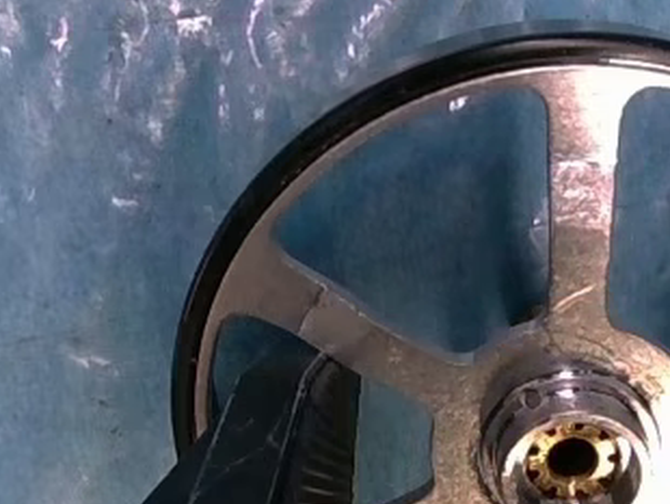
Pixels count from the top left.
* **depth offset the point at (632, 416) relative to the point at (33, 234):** -2.8 centimeters.
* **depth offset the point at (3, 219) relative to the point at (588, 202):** 2.8 centimeters.
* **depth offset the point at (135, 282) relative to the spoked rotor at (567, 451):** 2.4 centimeters.
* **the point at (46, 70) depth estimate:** 11.1 centimeters.
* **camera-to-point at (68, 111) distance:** 11.2 centimeters.
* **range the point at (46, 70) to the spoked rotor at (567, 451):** 7.8 centimeters.
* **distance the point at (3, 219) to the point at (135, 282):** 1.8 centimeters.
